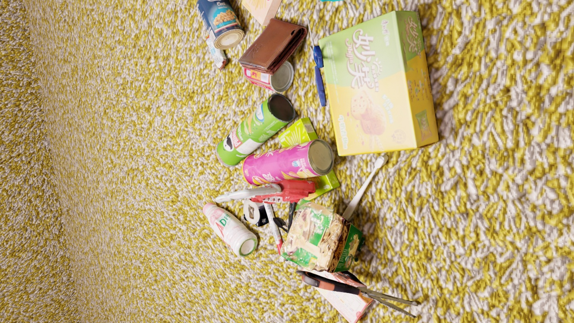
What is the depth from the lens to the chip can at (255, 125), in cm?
92.8
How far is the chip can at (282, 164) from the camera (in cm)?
82.9
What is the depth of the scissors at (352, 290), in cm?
73.5
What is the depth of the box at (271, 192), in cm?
84.7
